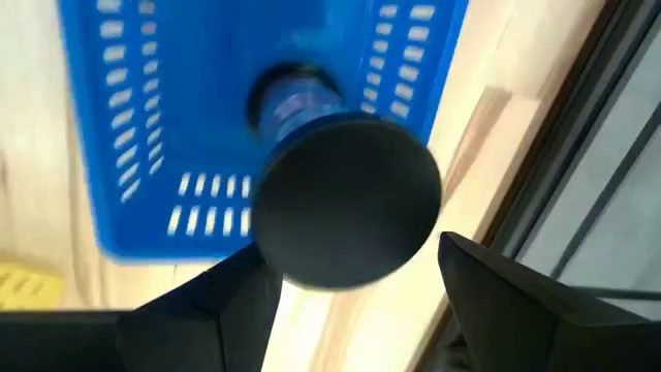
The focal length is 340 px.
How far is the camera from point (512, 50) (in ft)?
0.583

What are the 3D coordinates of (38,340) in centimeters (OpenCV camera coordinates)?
(-3.2, 1.7, 3.7)

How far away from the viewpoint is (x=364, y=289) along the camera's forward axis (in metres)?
0.232

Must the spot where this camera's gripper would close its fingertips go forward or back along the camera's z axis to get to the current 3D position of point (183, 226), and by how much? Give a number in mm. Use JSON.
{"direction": "forward", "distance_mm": 25}

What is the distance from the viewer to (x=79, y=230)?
0.171 m

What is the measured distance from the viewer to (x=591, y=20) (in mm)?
179

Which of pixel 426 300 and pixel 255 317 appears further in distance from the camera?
pixel 426 300

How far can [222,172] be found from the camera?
168 millimetres

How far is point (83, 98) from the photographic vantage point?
94mm

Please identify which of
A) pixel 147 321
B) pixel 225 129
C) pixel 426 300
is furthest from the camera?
pixel 426 300

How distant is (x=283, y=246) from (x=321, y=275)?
0.013m

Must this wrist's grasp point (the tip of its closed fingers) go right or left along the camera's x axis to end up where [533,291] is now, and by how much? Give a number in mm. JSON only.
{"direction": "right", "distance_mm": 30}

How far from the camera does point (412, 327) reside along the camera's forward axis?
260 millimetres

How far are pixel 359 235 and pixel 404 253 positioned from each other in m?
0.014

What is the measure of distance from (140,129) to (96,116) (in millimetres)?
29

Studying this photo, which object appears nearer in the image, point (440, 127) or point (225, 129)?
point (225, 129)

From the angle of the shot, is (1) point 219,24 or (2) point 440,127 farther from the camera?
(2) point 440,127

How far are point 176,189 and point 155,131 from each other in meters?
0.026

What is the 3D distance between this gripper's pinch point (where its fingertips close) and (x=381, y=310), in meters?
0.156

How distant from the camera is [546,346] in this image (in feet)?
0.199

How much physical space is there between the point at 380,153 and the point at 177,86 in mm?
112

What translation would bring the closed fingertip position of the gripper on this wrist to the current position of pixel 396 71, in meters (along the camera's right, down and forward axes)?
(0.016, -0.065, 0.028)

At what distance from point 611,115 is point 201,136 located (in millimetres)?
230

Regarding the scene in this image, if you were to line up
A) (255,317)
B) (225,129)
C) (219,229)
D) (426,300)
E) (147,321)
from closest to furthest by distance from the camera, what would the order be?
(147,321)
(255,317)
(219,229)
(225,129)
(426,300)

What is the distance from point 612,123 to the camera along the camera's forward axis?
200 mm

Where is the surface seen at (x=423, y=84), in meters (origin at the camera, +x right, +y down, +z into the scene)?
(0.034, -0.037, 0.121)

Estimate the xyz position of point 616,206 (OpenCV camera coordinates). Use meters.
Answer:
(0.213, 0.014, 0.249)
